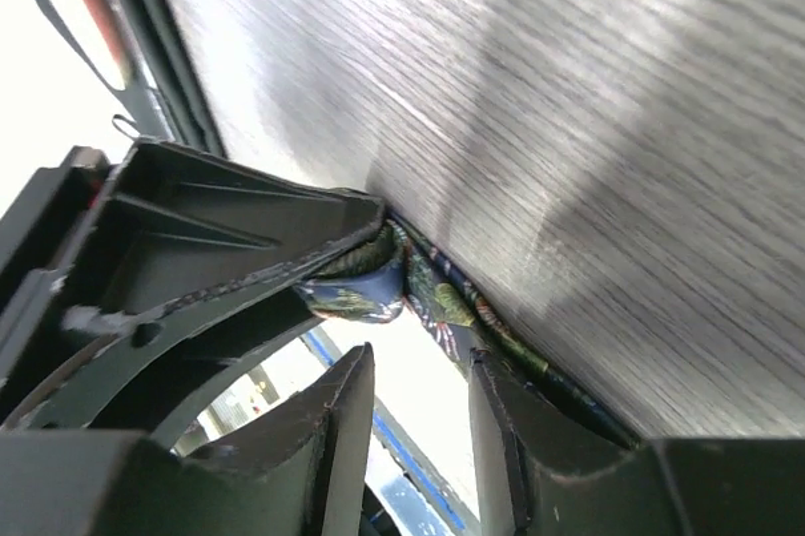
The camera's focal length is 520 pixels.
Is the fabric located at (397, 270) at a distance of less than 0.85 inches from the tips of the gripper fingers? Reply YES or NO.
NO.
